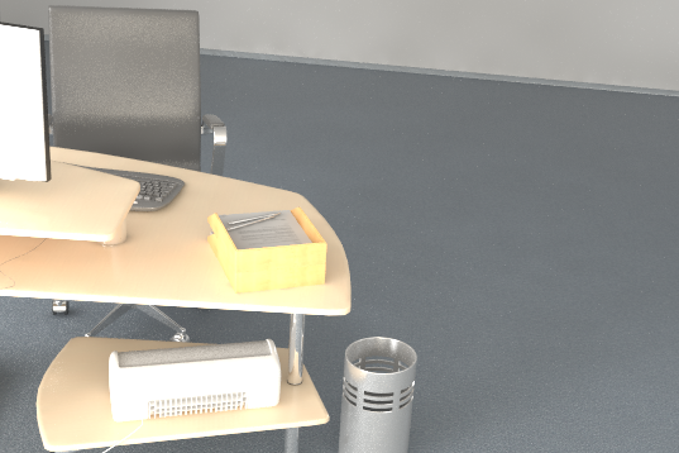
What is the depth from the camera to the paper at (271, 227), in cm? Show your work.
Edges: (219, 216), (311, 243)
True size across the line of sight ≈ 24.7 cm
Apparent size = √((311 − 219)² + (243 − 216)²) = 96 px
Focal length ≈ 1120 px
Distance = focal length × true size / apparent size = 1120 × 24.7 / 96 = 288.2 cm
